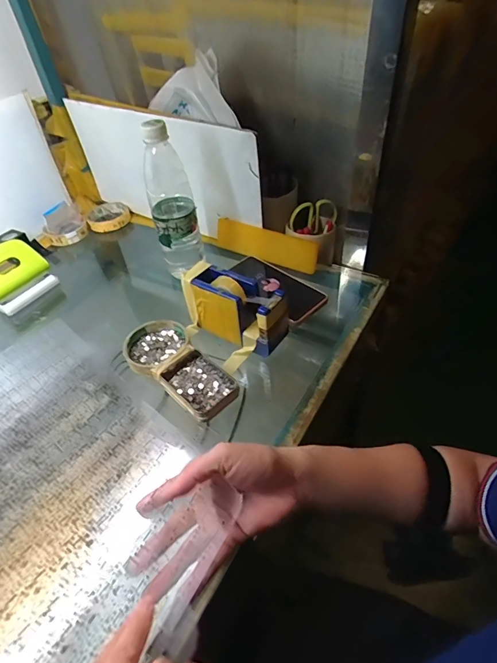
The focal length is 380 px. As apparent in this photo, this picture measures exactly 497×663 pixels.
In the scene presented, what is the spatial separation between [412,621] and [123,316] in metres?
0.86

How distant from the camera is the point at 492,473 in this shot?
35.2cm

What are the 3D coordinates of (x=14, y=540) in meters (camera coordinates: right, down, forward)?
(-0.218, 0.195, 0.358)

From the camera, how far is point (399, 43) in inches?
16.19

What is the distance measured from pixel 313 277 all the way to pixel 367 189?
162 millimetres

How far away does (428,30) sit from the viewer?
0.45 metres

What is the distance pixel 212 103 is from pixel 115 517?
612 millimetres

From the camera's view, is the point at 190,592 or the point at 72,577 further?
the point at 72,577

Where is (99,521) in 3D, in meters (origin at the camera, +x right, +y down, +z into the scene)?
(-0.141, 0.180, 0.364)

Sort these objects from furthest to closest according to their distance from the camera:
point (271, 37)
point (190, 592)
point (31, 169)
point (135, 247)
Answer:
point (135, 247) → point (31, 169) → point (271, 37) → point (190, 592)

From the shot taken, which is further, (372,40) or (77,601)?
(372,40)

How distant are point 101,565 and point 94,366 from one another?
24.5 cm

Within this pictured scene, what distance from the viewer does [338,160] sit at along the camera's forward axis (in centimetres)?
58.9

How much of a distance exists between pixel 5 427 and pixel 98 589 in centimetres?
23.3

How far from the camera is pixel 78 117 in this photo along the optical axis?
0.72 metres

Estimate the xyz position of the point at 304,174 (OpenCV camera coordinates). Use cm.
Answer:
(9.9, -27.6, 67.9)

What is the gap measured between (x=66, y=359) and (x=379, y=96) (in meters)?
0.51

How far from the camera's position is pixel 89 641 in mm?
293

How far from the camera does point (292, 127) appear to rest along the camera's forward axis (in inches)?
24.94

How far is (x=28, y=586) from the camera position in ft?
1.09

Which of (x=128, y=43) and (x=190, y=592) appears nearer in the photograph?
(x=190, y=592)

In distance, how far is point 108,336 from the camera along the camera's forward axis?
96.9cm

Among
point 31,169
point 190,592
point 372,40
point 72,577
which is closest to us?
point 190,592
